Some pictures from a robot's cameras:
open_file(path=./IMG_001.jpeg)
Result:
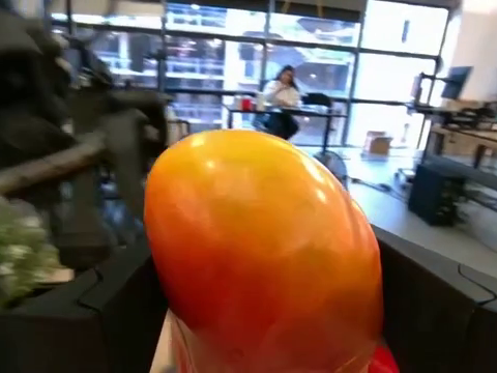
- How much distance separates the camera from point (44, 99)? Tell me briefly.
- In camera coordinates, point (44, 99) has a depth of 0.20 m.
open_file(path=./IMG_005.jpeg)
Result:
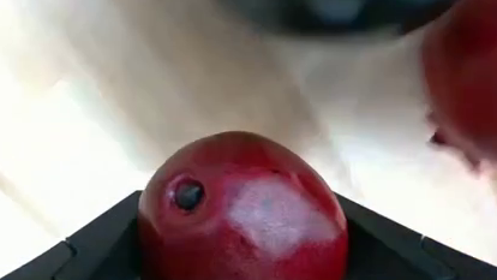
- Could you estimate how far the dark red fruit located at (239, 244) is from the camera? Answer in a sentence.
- In camera coordinates, the dark red fruit located at (239, 244) has a depth of 0.07 m.
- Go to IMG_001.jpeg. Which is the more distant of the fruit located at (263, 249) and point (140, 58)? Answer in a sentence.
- Between point (140, 58) and the fruit located at (263, 249), the one that lies farther from the camera is point (140, 58).
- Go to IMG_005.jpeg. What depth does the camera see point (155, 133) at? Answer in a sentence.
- From where the picture was taken, point (155, 133) is about 0.11 m away.
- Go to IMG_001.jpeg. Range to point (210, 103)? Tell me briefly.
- The range from the camera to point (210, 103) is 4.50 m.
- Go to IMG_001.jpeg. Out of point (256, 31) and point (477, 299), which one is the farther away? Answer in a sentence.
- Of point (256, 31) and point (477, 299), the one sitting further away is point (256, 31).
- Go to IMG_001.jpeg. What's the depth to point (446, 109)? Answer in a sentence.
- By my estimate, point (446, 109) is 3.54 m from the camera.
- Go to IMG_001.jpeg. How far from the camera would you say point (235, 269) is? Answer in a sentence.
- From where the picture was taken, point (235, 269) is about 0.08 m away.
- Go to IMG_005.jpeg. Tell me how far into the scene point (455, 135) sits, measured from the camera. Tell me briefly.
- Point (455, 135) sits 0.10 m from the camera.
